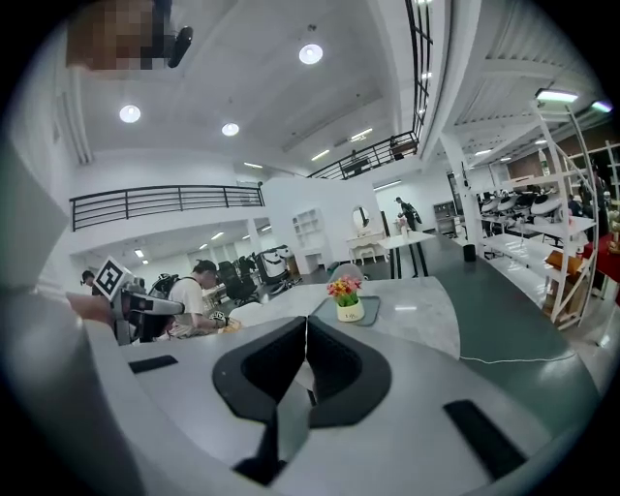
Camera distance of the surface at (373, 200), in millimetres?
3552 mm
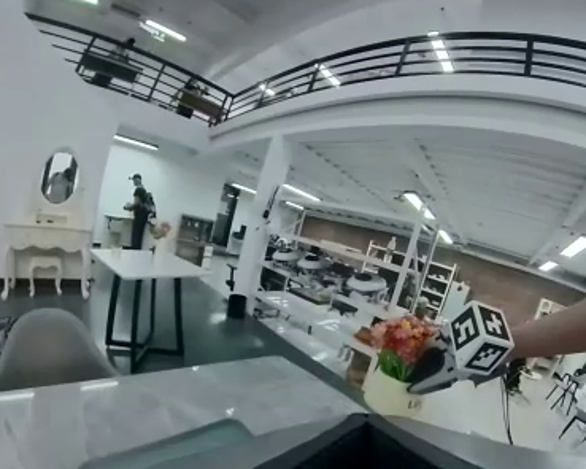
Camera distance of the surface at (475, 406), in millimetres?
1932 mm
